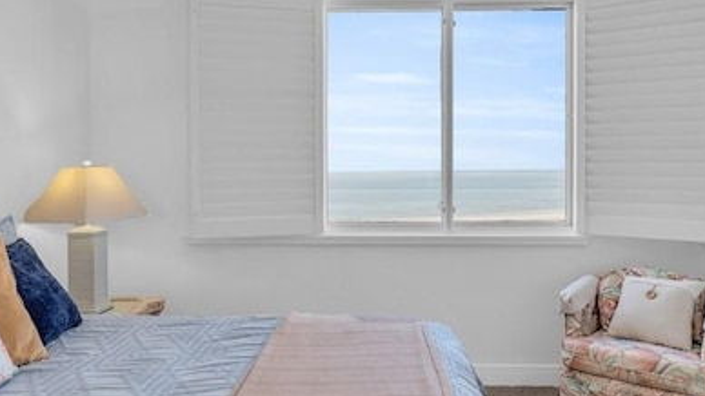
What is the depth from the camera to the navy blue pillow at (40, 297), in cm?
220.1
